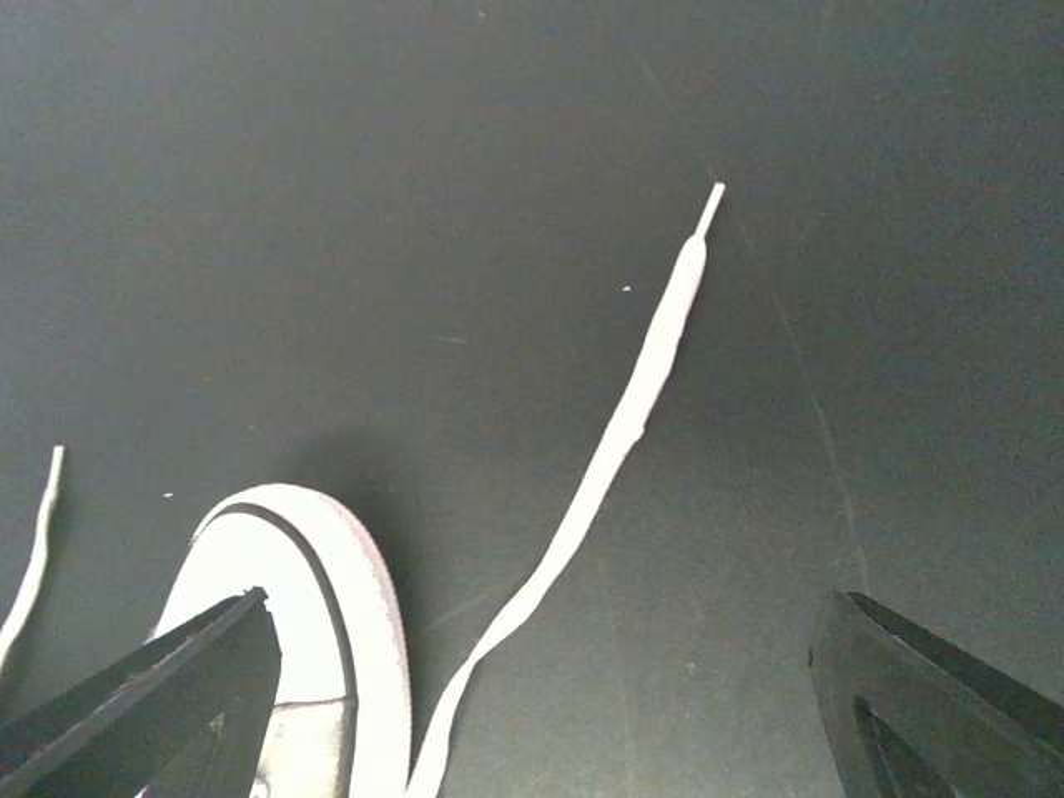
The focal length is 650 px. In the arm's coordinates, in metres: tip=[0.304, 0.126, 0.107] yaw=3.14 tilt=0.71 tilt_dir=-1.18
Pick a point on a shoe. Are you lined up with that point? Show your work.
Shoe: at (290, 541)
Where the gripper would land if lowered vertically: (653, 578)
Offset right in the image ≈ -0.101 m
Offset up in the image ≈ 0.011 m
Image right, in the arm's axes = (cos(yaw), sin(yaw)) = (cos(3.14), sin(3.14)) = (-1.000, 0.002)
Image up, in the arm's axes = (-sin(yaw), cos(yaw)) = (-0.002, -1.000)
Move = offset right * image right + offset up * image up = -0.101 * (-1.000, 0.002) + 0.011 * (-0.002, -1.000) = (0.101, -0.011) m
New position = tip + move = (0.304, 0.126) + (0.101, -0.011) = (0.405, 0.115) m
Length of the move = sqrt(0.101^2 + (-0.011)^2) = 0.102 m
Lined up (within 0.02 m)? 0.102 >= 0.02, so no
